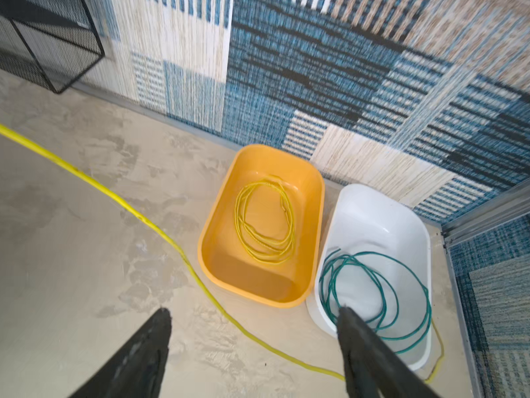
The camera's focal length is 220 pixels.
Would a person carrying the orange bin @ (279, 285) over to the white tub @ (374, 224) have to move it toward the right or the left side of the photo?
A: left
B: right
B
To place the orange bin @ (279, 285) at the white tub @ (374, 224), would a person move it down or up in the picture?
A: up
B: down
A
